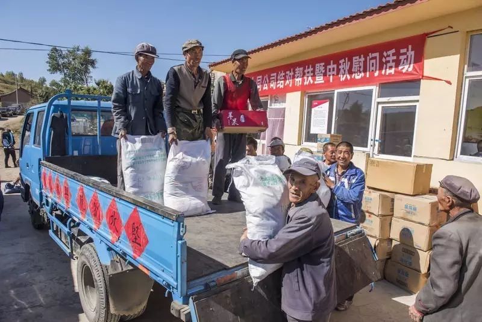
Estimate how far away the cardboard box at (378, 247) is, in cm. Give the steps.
Edges: (369, 240), (391, 240)
Real size ≈ 26.8 cm
Size in the image = 391 - 369 = 22 px
Focal length ≈ 320 px
Depth = focal length · real size / size in the image = 320 · 26.8 / 22 = 389.8 cm
